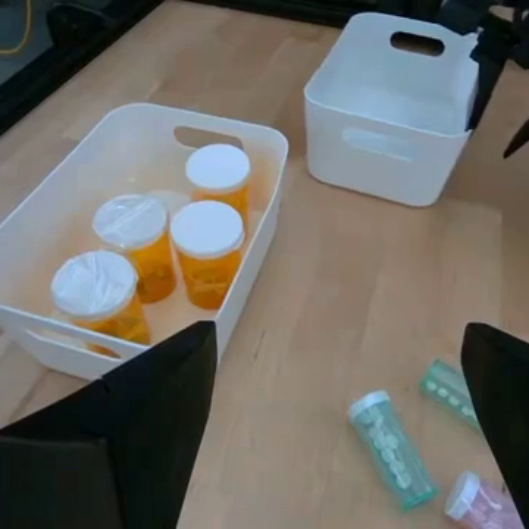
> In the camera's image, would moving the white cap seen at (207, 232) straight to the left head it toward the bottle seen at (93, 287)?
Yes.
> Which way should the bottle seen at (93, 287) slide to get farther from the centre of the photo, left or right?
Left.
